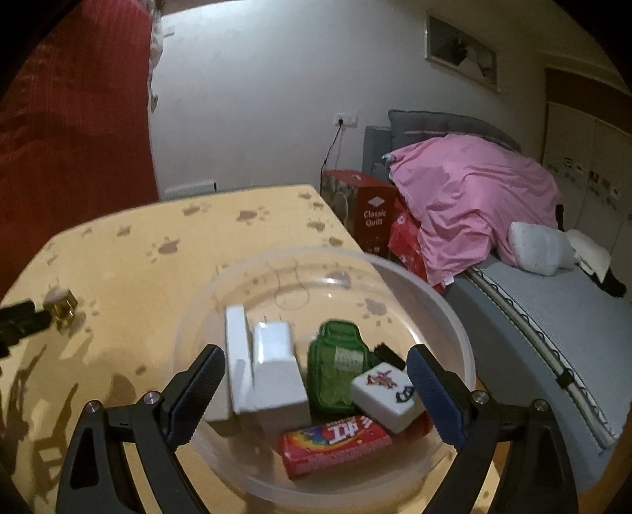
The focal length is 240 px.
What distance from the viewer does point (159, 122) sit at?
1.150 m

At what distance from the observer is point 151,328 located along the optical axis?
0.656ft

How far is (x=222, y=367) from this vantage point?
0.349ft

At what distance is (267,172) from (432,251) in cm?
122.1

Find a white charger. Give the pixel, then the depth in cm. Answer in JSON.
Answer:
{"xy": [269, 376], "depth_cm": 14.1}

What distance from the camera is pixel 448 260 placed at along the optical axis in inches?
39.70

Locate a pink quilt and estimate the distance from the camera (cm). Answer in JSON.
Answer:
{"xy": [474, 198], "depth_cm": 86.2}

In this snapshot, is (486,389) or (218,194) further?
(486,389)

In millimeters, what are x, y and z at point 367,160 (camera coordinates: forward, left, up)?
(1644, -378, 881)

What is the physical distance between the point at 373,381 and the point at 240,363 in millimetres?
85

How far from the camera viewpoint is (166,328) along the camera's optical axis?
0.203 meters

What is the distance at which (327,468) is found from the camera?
0.332ft

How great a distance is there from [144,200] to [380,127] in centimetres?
169.1

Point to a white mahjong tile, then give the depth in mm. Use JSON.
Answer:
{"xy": [385, 395], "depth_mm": 117}

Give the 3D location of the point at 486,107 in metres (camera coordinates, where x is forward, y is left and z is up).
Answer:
(1.533, -1.695, 1.719)

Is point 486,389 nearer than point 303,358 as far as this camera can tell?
No

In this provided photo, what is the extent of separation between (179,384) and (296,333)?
0.139 metres

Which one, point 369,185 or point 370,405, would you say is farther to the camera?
point 369,185

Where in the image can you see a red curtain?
(71,131)

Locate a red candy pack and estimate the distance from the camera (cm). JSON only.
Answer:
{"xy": [336, 443], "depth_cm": 10.9}

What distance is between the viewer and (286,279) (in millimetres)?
268

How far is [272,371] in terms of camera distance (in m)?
0.146

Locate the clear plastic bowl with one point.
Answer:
(446, 312)
